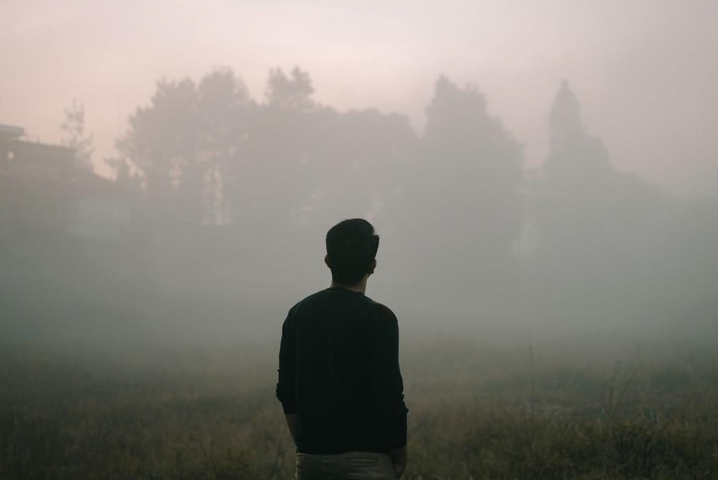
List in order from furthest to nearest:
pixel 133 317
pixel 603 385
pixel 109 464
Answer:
pixel 133 317 → pixel 603 385 → pixel 109 464

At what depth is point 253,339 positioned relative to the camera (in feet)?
81.2

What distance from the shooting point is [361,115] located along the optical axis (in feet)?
181

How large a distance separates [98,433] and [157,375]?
6144mm

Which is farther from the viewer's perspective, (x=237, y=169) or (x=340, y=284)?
(x=237, y=169)

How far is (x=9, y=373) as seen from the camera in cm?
1301

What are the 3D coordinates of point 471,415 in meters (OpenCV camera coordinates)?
(1.80, 2.81, 9.14)

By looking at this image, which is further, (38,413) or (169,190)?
(169,190)

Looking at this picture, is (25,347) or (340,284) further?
(25,347)

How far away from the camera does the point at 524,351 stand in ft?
64.4

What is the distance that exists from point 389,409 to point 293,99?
4890 cm

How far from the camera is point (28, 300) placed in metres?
26.1

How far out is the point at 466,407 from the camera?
10.1 meters

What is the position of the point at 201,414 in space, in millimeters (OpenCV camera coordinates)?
(-2876, 3172, 10276)

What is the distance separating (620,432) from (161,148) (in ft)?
159

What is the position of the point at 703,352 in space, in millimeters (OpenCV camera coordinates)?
(10694, 3494, 17866)

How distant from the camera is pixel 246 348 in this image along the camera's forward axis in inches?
812

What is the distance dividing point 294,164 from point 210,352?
2853cm

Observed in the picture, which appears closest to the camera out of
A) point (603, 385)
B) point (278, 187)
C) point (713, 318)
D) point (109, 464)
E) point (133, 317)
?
point (109, 464)

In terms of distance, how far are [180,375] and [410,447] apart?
902 centimetres

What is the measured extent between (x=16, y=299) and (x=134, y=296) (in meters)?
6.59

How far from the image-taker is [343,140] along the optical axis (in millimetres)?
52609

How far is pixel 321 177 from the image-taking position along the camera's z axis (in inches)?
1923
